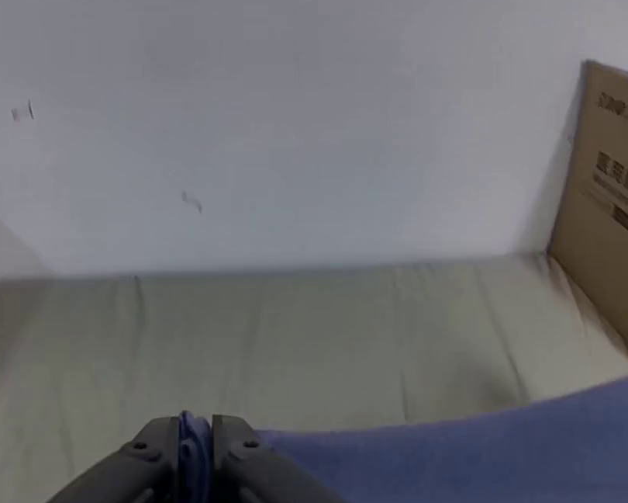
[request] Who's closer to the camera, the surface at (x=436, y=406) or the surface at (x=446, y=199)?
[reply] surface at (x=436, y=406)
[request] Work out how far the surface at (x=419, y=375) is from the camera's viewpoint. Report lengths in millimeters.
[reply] 734
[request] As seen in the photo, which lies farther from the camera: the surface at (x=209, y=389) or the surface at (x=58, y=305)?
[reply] surface at (x=58, y=305)
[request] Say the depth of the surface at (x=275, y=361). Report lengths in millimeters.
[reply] 740
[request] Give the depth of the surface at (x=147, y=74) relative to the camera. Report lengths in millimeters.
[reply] 735
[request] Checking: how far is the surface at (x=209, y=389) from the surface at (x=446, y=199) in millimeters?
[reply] 661
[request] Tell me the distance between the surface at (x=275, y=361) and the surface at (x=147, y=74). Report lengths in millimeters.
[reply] 572
